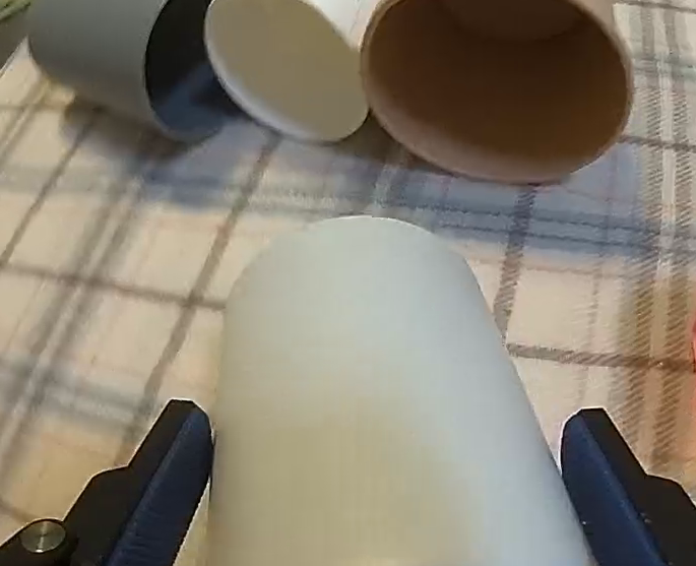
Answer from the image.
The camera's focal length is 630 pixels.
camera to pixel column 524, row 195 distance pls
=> The camera sees pixel column 524, row 195 at a depth of 21.8 cm.
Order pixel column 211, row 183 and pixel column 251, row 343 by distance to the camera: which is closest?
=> Measured from the camera, the closer of pixel column 211, row 183 and pixel column 251, row 343 is pixel column 251, row 343.
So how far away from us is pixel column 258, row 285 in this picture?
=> Relative to the camera, pixel column 258, row 285 sits at a depth of 14.8 cm.
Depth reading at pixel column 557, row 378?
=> In this image, the depth of pixel column 557, row 378 is roughly 18.4 cm.
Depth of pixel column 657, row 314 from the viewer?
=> The distance between the lens and pixel column 657, row 314 is 18.6 cm.
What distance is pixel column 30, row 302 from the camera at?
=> Judging by eye, pixel column 30, row 302 is 23.3 cm from the camera.
